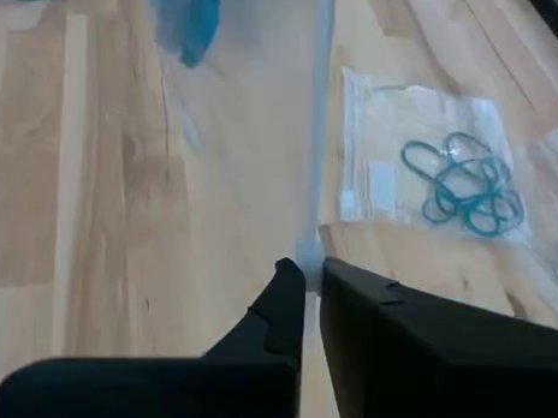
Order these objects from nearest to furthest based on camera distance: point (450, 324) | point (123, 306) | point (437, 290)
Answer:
point (450, 324)
point (123, 306)
point (437, 290)

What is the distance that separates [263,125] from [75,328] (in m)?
0.20

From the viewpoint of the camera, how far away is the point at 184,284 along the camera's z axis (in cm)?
25.0

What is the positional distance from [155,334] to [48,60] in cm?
24.2

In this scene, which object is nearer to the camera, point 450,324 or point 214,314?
point 450,324

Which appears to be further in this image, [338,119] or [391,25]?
[391,25]

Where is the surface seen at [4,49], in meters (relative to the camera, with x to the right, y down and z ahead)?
(-0.224, -0.130, 0.309)

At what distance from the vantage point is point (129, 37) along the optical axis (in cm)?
34.0

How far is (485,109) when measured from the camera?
0.38 meters

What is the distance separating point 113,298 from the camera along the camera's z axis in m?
0.24

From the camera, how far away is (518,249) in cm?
31.3

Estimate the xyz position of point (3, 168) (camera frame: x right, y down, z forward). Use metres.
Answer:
(-0.191, -0.028, 0.262)

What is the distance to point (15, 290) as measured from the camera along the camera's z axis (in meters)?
0.23

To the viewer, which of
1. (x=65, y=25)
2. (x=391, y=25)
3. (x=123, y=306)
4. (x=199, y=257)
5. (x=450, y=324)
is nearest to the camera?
(x=450, y=324)

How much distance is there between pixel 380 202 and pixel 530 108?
0.714 feet

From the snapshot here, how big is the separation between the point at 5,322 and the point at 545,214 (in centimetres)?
40.6

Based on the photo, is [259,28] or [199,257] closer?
[199,257]

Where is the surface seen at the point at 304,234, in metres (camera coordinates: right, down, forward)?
(0.018, 0.019, 0.283)

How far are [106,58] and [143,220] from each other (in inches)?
6.23

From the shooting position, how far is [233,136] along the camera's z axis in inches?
12.28

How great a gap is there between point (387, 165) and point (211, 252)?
6.49 inches

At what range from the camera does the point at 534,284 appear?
0.987ft

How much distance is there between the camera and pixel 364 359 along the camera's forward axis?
0.07 metres
